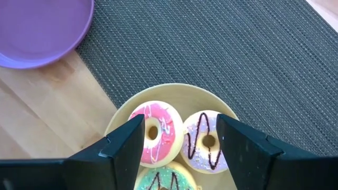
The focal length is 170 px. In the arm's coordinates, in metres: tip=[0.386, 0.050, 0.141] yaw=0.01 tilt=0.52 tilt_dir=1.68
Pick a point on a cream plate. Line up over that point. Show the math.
Cream plate: pixel (174, 92)
Where the gripper would land: (181, 123)
Offset right in the image ~ -0.010 m
Offset up in the image ~ 0.044 m
Image right, in the arm's axes = (cos(yaw), sin(yaw)) = (cos(0.01), sin(0.01)) = (1.000, 0.010)
Image up, in the arm's axes = (-sin(yaw), cos(yaw)) = (-0.010, 1.000)
Move = offset right * image right + offset up * image up = -0.010 * (1.000, 0.010) + 0.044 * (-0.010, 1.000) = (-0.010, 0.044) m
New position = tip + move = (0.386, 0.050) + (-0.010, 0.044) = (0.376, 0.094) m
Length of the move = sqrt((-0.010)**2 + 0.044**2) = 0.045 m
Lined up before the move (within 0.02 m)? 0.045 >= 0.02, so no
